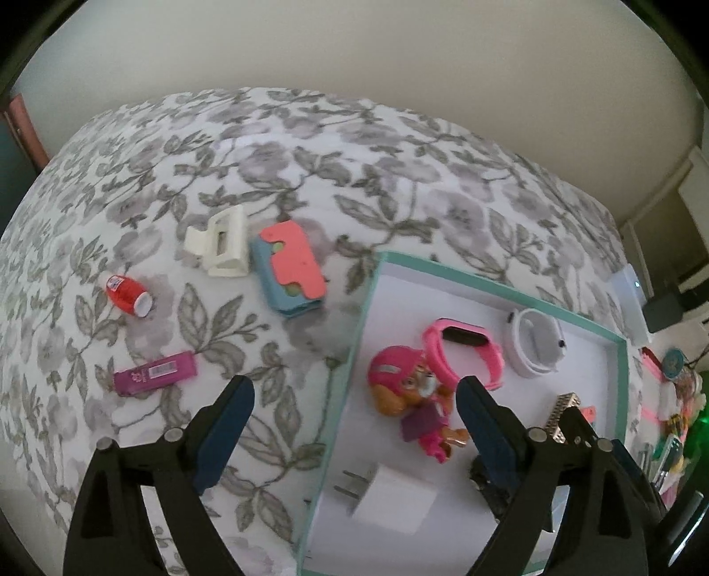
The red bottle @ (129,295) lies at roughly 0.166 m from the camera.
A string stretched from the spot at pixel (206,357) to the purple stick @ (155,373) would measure 0.044 m.
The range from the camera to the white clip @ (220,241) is 0.186 m.
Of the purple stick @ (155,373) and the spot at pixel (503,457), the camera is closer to the spot at pixel (503,457).
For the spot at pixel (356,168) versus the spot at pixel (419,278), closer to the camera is the spot at pixel (419,278).
